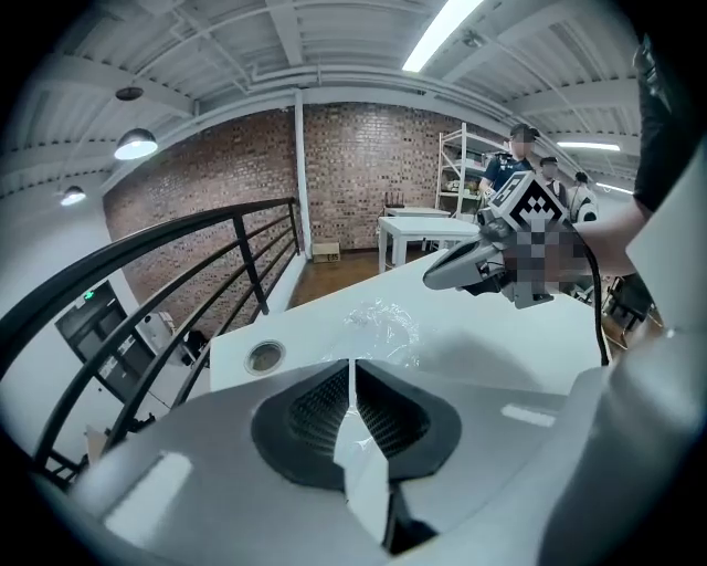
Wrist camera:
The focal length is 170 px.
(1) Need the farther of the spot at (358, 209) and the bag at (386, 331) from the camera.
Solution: The spot at (358, 209).
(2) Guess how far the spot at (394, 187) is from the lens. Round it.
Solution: 2.3 m.
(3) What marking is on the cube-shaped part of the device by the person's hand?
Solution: A black-and-white blocky square marker pattern
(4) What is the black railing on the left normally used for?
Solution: It keeps people from falling over the edge.
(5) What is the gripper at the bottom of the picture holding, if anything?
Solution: It is pinching a thin, pale, shiny piece of material between its black fingers.
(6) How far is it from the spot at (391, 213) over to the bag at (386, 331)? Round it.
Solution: 2.2 m.
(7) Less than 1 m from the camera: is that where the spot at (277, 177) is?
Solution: No.
